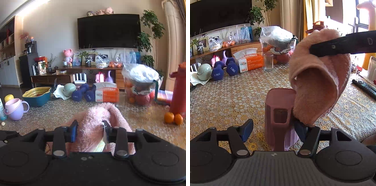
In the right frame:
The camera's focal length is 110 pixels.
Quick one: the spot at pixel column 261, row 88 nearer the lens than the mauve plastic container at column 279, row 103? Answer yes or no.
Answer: No
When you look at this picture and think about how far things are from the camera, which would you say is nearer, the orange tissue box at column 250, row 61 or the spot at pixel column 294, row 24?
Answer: the orange tissue box at column 250, row 61
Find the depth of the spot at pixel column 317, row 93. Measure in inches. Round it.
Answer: Its depth is about 5 in.
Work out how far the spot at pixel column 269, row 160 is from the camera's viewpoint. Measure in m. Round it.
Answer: Around 0.05 m.
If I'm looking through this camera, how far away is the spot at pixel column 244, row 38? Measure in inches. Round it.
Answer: Somewhere near 61 in.
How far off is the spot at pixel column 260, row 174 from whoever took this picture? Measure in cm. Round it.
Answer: Maybe 4 cm.
